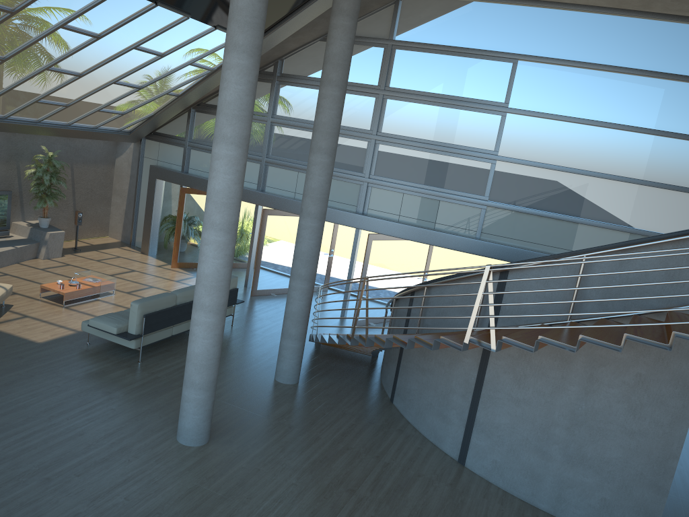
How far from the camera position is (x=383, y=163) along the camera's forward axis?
12.2 meters

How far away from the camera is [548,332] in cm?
569

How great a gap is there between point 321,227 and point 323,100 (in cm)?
177

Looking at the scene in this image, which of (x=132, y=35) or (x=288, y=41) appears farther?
(x=288, y=41)

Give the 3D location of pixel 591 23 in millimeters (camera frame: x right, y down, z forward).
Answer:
(4395, -4179, 10634)

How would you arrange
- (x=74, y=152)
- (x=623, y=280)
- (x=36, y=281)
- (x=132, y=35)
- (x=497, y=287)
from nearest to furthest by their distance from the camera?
1. (x=623, y=280)
2. (x=497, y=287)
3. (x=132, y=35)
4. (x=36, y=281)
5. (x=74, y=152)

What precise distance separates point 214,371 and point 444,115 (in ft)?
23.5

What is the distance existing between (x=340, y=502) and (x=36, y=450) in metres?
3.26

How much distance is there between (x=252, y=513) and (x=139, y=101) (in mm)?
9816

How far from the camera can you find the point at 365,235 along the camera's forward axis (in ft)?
81.3

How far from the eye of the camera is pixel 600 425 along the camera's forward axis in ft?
21.0

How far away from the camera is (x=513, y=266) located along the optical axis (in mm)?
6834

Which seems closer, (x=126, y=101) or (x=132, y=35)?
(x=132, y=35)

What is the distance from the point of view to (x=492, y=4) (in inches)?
436

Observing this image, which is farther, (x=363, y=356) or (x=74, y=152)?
(x=74, y=152)

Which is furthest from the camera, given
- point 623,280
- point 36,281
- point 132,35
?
point 36,281

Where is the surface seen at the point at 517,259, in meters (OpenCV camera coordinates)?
(3.26, 0.02, 11.27)

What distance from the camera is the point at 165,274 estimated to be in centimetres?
1381

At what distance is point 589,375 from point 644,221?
564cm

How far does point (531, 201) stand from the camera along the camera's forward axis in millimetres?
11324

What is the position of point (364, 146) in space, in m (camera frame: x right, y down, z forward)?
(0.41, -2.31, 12.30)

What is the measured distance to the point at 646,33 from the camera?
1044cm

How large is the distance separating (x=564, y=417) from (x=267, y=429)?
3575 mm
